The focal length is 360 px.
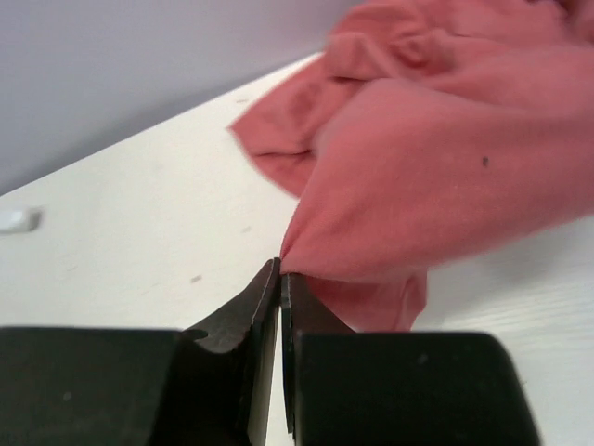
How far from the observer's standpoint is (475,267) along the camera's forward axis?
26.4cm

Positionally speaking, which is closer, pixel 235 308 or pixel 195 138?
pixel 235 308

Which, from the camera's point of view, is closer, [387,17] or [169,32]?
[387,17]

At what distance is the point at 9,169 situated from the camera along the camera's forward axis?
0.573 metres

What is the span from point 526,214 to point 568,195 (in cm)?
2.1

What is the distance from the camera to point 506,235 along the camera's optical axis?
0.528 ft

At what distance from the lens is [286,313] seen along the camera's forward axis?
0.095 metres

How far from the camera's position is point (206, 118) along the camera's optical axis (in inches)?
17.28

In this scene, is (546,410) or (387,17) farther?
(387,17)

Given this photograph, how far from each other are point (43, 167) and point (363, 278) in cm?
61.6

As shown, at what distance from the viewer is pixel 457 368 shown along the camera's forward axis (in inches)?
1.29

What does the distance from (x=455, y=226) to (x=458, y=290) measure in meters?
0.132

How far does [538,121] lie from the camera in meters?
0.161

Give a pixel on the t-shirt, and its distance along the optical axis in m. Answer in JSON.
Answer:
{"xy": [436, 177], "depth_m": 0.154}

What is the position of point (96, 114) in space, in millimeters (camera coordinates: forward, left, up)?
(473, 265, 149)

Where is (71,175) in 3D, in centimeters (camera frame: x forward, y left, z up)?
(53.4, 33.6, 7.9)

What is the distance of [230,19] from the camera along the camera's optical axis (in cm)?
36.1

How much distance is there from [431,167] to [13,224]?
23.67 inches
